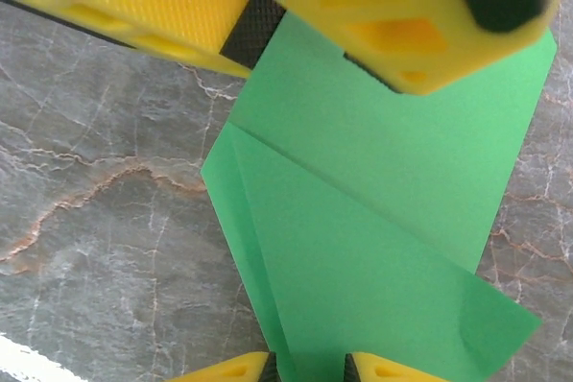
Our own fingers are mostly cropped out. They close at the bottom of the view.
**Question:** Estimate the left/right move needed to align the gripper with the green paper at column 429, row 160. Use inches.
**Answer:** right 1.5 inches

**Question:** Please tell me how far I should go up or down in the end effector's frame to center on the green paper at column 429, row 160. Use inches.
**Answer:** up 1.5 inches

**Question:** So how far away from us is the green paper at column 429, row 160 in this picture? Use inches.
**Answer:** about 4.9 inches

